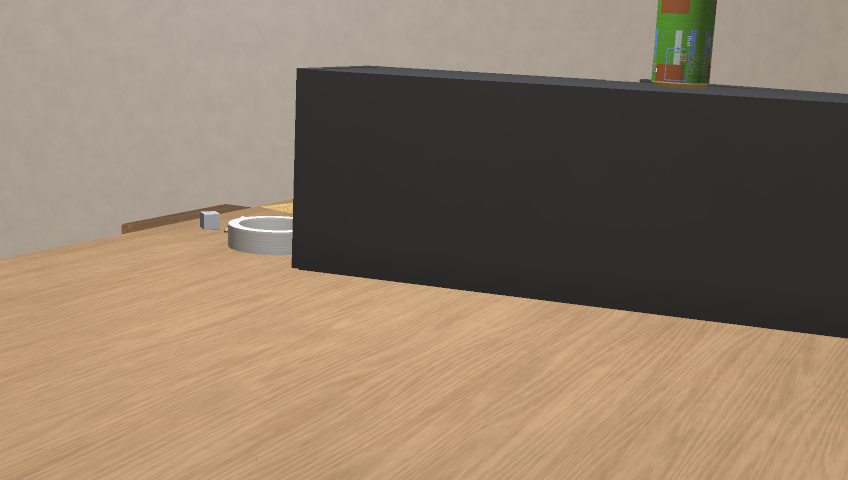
Q1. Find the distance between the block located at (209, 220) and the camera. Give it in cm. Use a full sentence.
A1. The distance from the camera to the block located at (209, 220) is 125.0 centimetres.

Q2. Compute the depth of the spot at (538, 473) in camera coordinates. Give it in cm. Use a full sentence.
A2. The range from the camera to the spot at (538, 473) is 60.0 centimetres.

Q3. Along the viewing direction, how far away is the spot at (810, 213) (cm)? Use a full sentence.
A3. Looking through the camera, the spot at (810, 213) is about 90.5 centimetres away.

Q4. What is the depth value of the spot at (547, 166) (cm)? Use a full sentence.
A4. The distance from the camera to the spot at (547, 166) is 97.2 centimetres.

Q5. Compute the depth of the spot at (143, 267) in camera coordinates. Give it in cm. Use a full sentence.
A5. In camera coordinates, the spot at (143, 267) has a depth of 104.8 centimetres.

